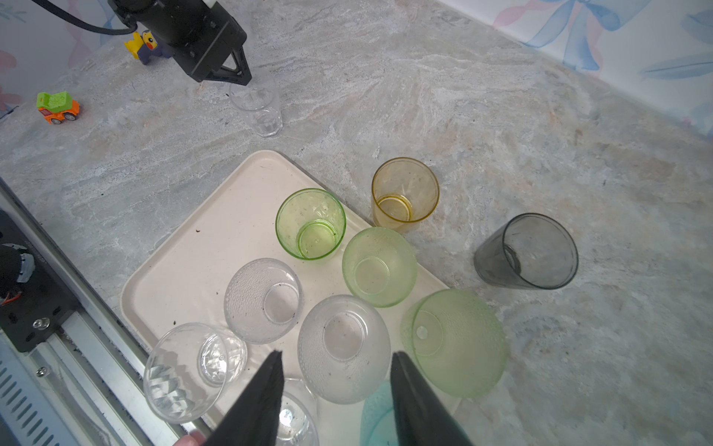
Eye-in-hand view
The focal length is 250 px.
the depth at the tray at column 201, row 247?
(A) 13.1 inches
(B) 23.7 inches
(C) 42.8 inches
(A)
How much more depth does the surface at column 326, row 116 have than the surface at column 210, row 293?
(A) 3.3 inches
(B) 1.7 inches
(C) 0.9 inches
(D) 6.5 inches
(A)
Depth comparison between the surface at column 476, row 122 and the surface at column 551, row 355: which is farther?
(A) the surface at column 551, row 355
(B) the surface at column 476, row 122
(B)
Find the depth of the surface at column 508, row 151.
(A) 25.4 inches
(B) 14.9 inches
(B)
